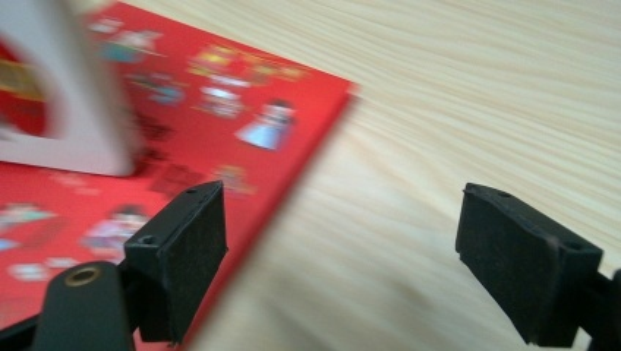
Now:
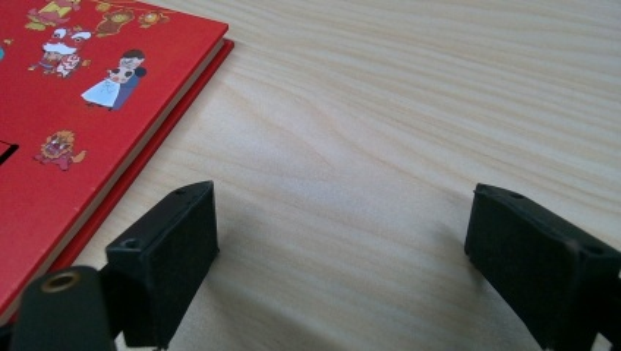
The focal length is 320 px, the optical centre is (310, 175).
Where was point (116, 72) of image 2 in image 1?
[267, 117]
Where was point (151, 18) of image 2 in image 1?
[291, 72]
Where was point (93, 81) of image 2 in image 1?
[250, 123]
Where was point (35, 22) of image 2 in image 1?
[200, 69]
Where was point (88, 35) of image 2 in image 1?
[242, 83]
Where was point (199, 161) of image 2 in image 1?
[332, 200]
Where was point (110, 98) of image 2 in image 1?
[265, 139]
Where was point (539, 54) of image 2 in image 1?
out of view
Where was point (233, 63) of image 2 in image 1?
[356, 116]
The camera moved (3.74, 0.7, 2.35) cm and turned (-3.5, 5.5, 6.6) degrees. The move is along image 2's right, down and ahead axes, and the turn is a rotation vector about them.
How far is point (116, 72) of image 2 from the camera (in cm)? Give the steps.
Match in image 1: (267, 117)
Lens distortion: small
Without the rotation = (267, 117) rotated by (3.5, -5.5, -6.6) degrees = (227, 103)
Parallax in x = 227 - 116 = 111 px
Pixels from centre = 227 - 310 = -83 px
Depth = (focal length * move right - pixels from centre * move ahead) / parallax = (320 * 3.74 - (-83) * 2.35) / 111 = (1196.8 - (-195.05)) / 111 = 1391.85 / 111 = 12.5 cm
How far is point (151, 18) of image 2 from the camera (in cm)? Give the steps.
Match in image 1: (291, 72)
Lens distortion: small
Without the rotation = (291, 72) rotated by (3.5, -5.5, -6.6) degrees = (246, 53)
Parallax in x = 246 - 151 = 95 px
Pixels from centre = 246 - 310 = -64 px
Depth = (focal length * move right - pixels from centre * move ahead) / parallax = (320 * 3.74 - (-64) * 2.35) / 95 = (1196.8 - (-150.4)) / 95 = 1347.2 / 95 = 14.2 cm
